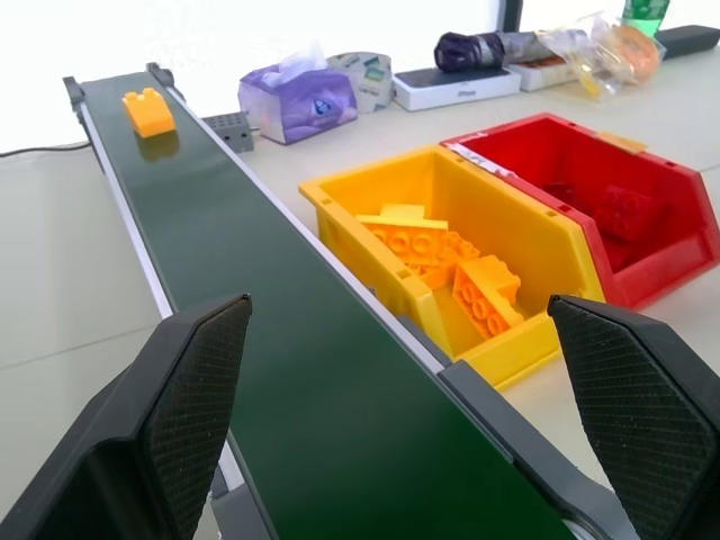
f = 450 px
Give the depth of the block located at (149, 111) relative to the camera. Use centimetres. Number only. 40.1
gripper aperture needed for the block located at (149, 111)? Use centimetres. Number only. 3.5
